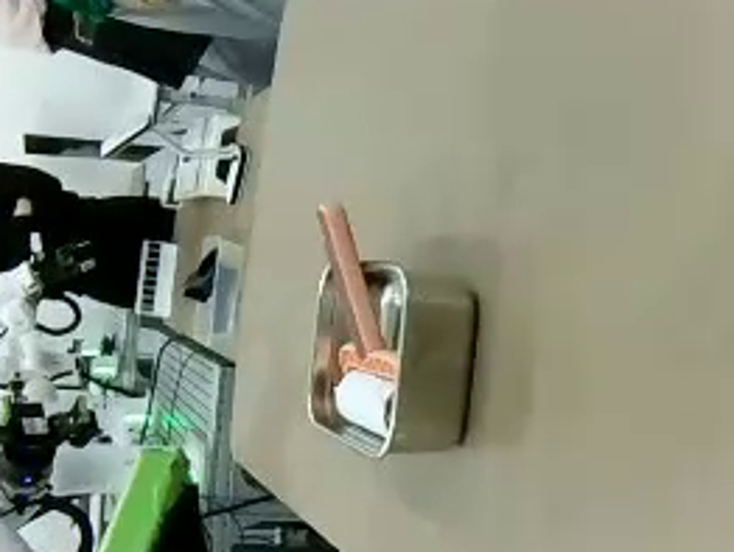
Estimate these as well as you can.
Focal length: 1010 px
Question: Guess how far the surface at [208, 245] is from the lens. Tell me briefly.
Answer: Close to 240.5 centimeters.

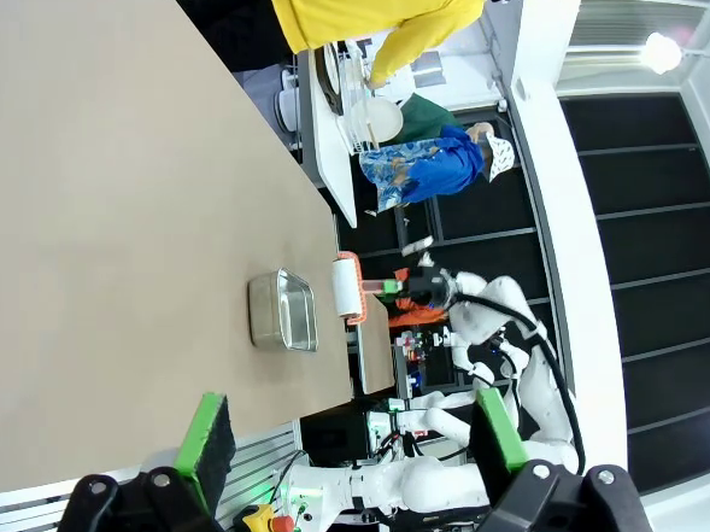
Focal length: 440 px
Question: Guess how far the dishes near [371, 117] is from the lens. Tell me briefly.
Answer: Close to 268.6 centimeters.

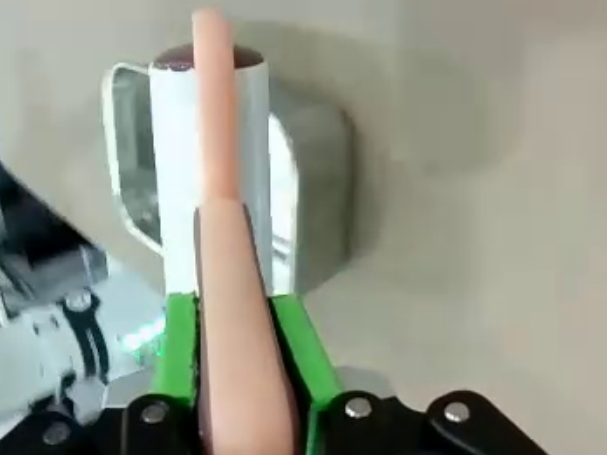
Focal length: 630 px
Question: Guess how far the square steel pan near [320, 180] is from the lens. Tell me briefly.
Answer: Close to 31.7 centimeters.

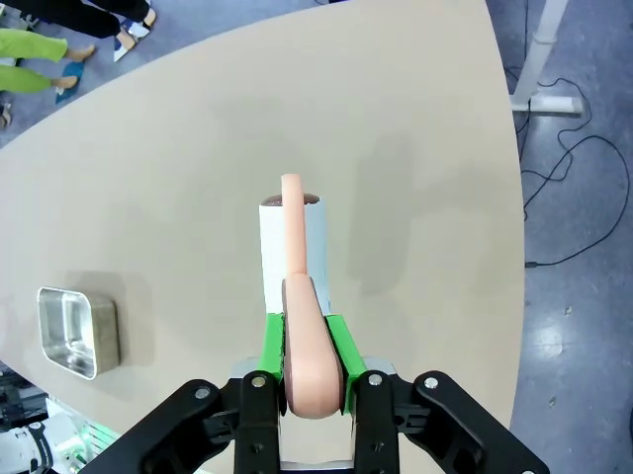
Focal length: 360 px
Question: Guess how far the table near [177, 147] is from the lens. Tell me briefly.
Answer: Close to 43.2 centimeters.

